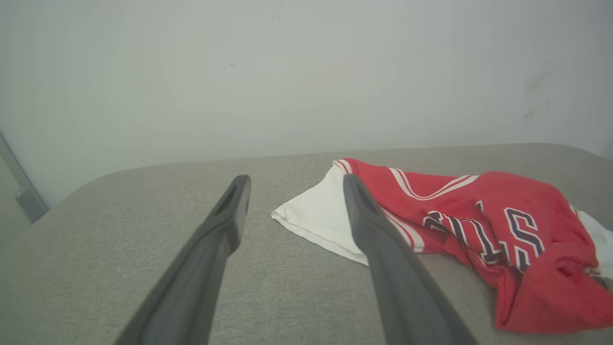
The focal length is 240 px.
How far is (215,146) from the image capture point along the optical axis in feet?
2.001

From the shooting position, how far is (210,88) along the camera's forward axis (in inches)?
21.51

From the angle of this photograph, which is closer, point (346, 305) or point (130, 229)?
point (346, 305)

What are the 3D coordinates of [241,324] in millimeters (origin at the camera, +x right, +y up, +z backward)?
(-53, -131, -189)

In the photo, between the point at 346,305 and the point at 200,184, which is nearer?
the point at 346,305

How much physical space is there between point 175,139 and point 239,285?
494 mm

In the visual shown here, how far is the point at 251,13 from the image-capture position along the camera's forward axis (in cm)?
48.7

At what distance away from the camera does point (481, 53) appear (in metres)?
0.578

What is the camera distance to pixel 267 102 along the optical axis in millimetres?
575

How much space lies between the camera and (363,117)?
620mm

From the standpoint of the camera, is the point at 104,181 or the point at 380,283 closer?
the point at 380,283

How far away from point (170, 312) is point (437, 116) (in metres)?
0.733

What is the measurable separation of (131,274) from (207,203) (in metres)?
0.119

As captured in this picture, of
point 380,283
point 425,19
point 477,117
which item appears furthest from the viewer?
point 477,117

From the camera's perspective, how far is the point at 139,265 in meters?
0.238

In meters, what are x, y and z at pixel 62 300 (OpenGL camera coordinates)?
(-0.232, -0.129, -0.206)

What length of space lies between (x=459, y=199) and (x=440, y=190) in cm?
3.6

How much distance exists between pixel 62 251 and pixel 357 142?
608mm

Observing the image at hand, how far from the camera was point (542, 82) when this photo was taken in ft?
2.070

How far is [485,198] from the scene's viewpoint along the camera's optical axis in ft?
0.782

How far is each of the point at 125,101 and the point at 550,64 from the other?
1.121 metres

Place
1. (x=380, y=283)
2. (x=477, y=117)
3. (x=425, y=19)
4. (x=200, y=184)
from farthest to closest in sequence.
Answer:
1. (x=477, y=117)
2. (x=425, y=19)
3. (x=200, y=184)
4. (x=380, y=283)

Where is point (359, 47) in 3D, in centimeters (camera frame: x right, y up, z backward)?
(12.7, 27.7, -54.1)
